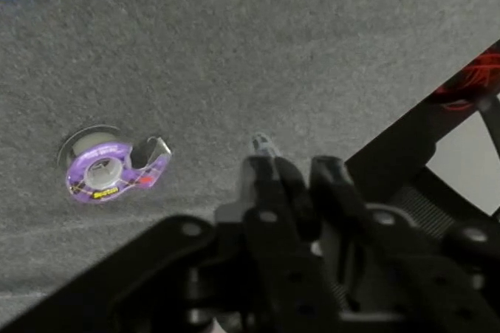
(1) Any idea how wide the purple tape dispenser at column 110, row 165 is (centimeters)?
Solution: 8.3 cm
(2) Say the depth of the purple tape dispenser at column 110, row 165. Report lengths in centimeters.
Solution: I'd say 42.1 cm.
